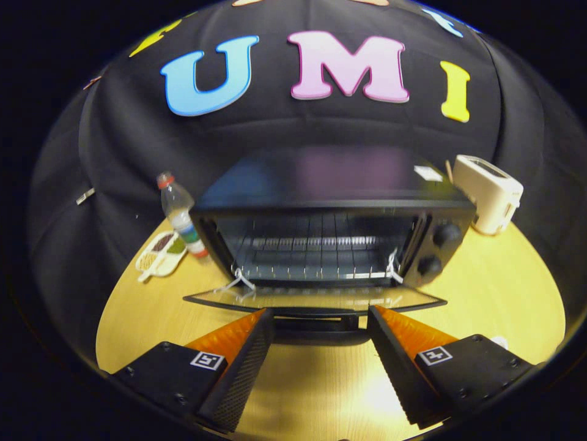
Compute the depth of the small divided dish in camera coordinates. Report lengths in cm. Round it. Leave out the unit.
42
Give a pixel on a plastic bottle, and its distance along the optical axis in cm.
<181, 215>, 30 cm
